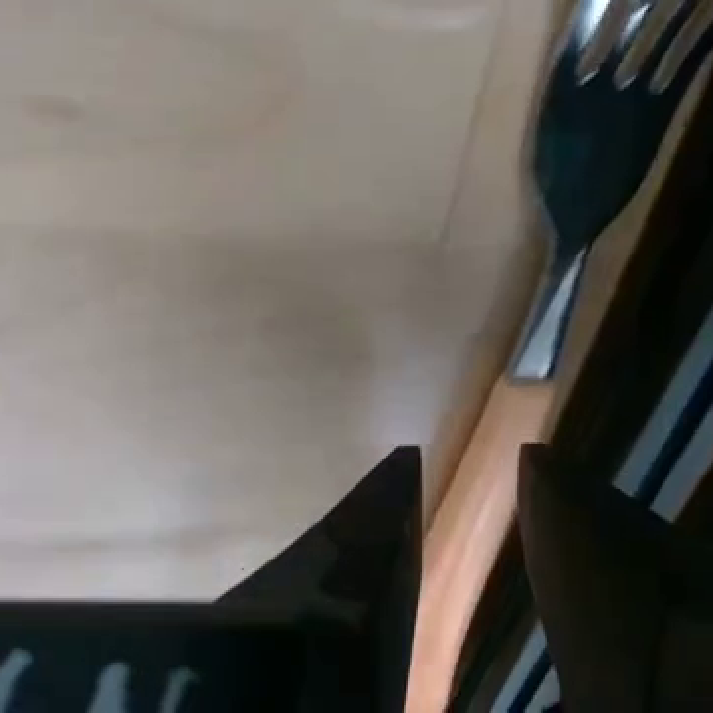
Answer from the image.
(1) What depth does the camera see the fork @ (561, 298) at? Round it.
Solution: The depth of the fork @ (561, 298) is 0.11 metres.
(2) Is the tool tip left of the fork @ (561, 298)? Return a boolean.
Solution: True
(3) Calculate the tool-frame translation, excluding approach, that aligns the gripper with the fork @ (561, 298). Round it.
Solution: To center the fork @ (561, 298) on the tool axis, the gripper moves 0.02 metres to the right and 0.03 metres up.
